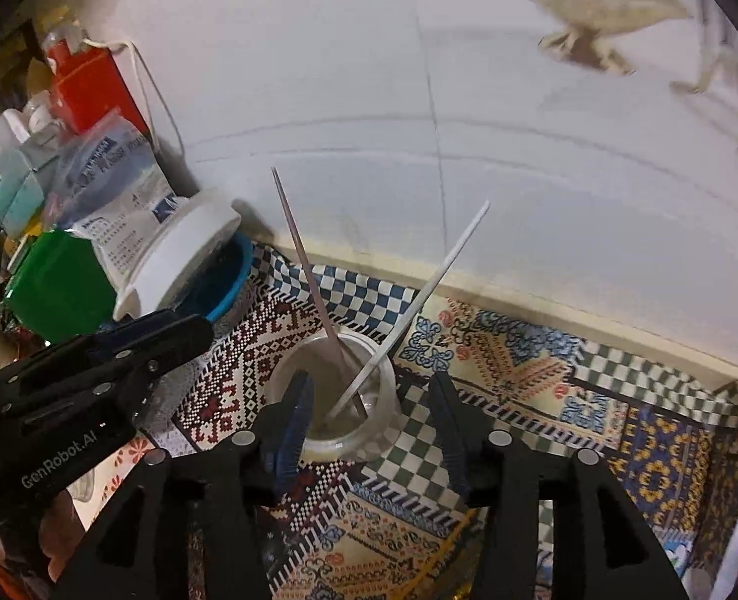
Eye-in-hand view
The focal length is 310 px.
(1) Could you check which is nearer to the camera, pixel x=274, y=263 or pixel x=477, y=509?
Solution: pixel x=477, y=509
(2) Which is closer: pixel x=479, y=286, pixel x=490, y=112?
Solution: pixel x=490, y=112
(3) does pixel x=589, y=238 exceed 10 cm in distance from the camera
Yes or no?
Solution: yes
(4) Compared with pixel x=520, y=526, is pixel x=382, y=305 closer to the camera? Yes or no?
Solution: no
(5) Quick check: how far is pixel x=477, y=509 from pixel x=382, y=305? I need it in centimetres.
Solution: 22.8 cm
